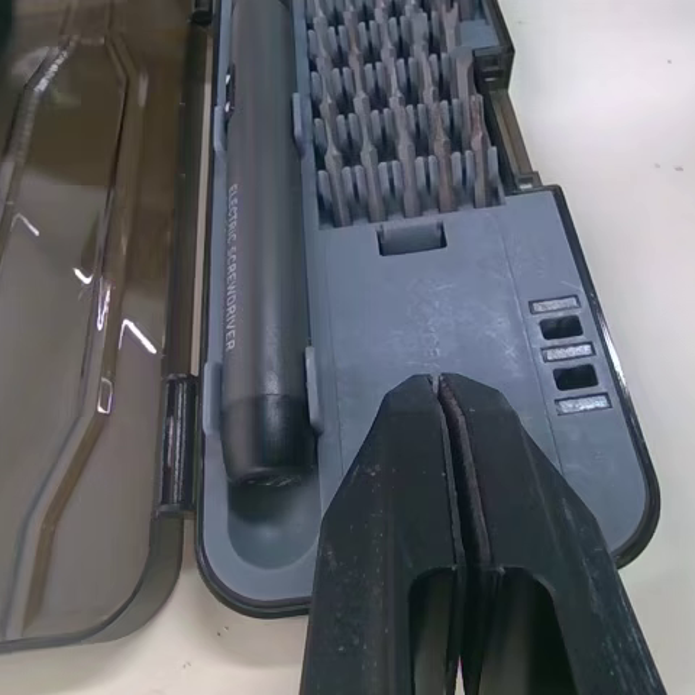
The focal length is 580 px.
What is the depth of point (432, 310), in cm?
11.7
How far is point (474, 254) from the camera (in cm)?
12.2
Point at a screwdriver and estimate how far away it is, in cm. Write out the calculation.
Position in the image: (255, 291)
Edges: (228, 242), (303, 240)
Apparent size = sqrt((303 - 228)^2 + (242 - 240)^2) = 75 px
Actual size: about 1.5 cm
Depth = focal length * actual size / apparent size = 580 * 1.5 / 75 = 11.6 cm
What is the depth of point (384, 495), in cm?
6.4
